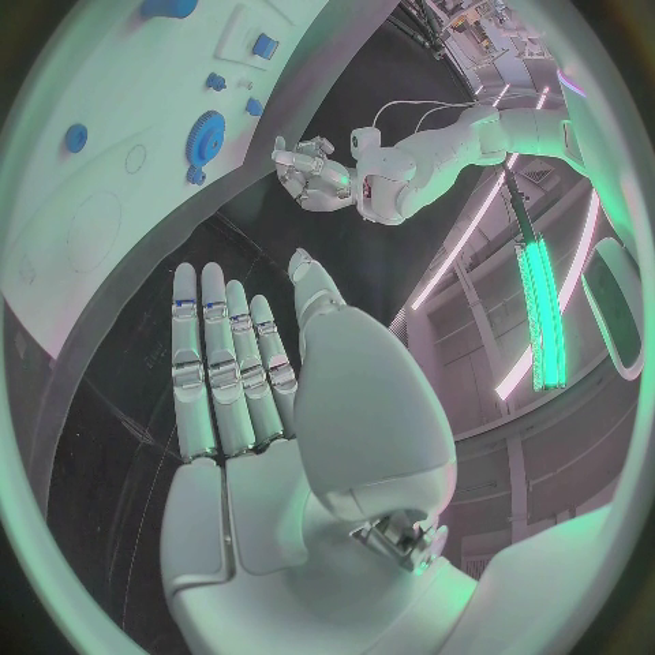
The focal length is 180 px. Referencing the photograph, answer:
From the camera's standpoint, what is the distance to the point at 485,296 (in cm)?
210.1

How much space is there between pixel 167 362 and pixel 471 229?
121.59 inches

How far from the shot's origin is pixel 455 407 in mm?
1971

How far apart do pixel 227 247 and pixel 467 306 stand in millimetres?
2948

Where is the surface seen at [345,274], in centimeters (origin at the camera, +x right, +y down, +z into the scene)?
(16.1, -27.4, 117.7)

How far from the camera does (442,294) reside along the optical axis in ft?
7.795

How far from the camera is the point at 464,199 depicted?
40.15 inches

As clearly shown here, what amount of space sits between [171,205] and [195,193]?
0.191 feet

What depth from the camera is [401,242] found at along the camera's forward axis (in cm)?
112.6

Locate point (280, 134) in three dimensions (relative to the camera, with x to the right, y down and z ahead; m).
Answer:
(-0.107, -0.404, 0.373)

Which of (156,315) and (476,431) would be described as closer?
(156,315)

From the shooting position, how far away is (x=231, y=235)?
32.51 inches

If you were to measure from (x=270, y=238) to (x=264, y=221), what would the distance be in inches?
3.33

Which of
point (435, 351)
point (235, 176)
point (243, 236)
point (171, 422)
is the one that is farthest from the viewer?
point (435, 351)

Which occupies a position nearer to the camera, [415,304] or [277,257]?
[277,257]

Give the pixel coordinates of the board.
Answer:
(109, 83)

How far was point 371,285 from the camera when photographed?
4.109 ft

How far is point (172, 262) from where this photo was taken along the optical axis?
583mm
